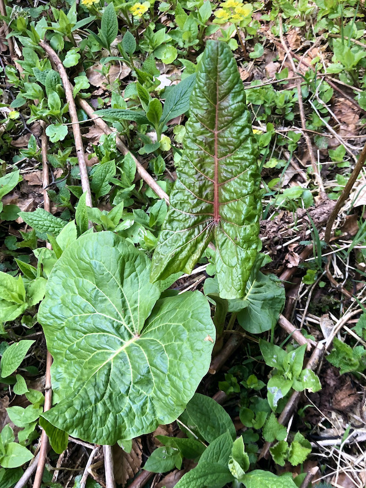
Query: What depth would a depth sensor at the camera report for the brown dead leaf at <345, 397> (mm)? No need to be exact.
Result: 417
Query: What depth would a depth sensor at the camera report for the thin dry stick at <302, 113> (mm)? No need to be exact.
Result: 564
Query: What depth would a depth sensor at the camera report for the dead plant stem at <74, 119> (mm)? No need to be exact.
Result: 605
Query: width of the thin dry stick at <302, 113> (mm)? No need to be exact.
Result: 4
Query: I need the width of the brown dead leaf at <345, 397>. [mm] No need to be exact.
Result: 25
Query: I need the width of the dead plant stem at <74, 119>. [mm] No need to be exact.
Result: 8
